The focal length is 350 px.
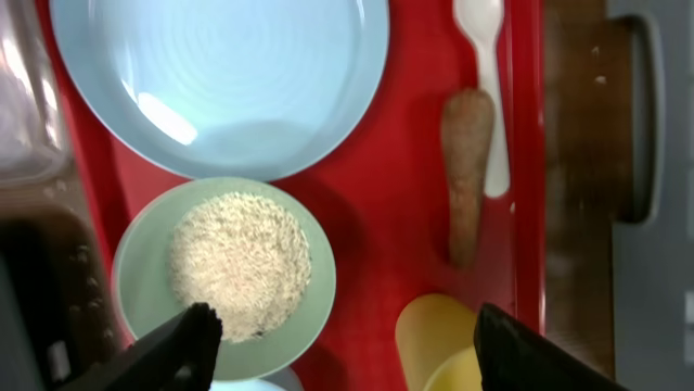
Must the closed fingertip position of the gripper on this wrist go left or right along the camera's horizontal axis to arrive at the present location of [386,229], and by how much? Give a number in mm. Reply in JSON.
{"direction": "right", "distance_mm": 29}

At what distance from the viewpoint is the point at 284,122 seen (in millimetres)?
229

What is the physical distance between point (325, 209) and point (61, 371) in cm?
21.4

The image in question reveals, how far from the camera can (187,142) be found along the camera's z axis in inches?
8.79

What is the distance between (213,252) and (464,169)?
0.173 m

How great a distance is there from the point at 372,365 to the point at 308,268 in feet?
0.320

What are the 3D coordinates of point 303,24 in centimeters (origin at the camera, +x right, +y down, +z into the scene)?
(-2.8, -10.9, 22.1)

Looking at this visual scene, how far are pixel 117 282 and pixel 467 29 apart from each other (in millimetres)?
262

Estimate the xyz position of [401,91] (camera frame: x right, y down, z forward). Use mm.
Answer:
(36, -71, 237)

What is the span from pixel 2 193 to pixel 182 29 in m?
0.152

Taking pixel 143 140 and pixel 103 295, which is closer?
pixel 143 140

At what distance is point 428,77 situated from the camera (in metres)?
0.237

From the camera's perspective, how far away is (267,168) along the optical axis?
0.745ft

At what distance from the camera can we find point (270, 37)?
219 millimetres

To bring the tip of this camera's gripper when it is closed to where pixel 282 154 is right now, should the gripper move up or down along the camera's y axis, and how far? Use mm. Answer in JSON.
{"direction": "up", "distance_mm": 61}

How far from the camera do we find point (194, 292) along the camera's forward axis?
0.236 metres

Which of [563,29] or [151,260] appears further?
[563,29]

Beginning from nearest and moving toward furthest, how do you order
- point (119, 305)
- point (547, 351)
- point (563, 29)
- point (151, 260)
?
1. point (547, 351)
2. point (119, 305)
3. point (151, 260)
4. point (563, 29)

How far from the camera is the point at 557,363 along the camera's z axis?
62 mm

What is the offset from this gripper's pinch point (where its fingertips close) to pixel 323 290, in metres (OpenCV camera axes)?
(-0.015, 0.029, 0.140)

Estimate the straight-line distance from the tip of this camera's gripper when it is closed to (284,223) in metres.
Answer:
0.146

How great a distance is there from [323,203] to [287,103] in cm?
7.0

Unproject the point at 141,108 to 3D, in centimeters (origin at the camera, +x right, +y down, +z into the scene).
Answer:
(-12.8, -5.5, 21.6)

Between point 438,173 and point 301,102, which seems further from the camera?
point 438,173

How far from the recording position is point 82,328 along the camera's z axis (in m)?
0.238

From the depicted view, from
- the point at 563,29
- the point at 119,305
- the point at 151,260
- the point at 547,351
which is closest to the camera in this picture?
the point at 547,351

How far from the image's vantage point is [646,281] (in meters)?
0.261
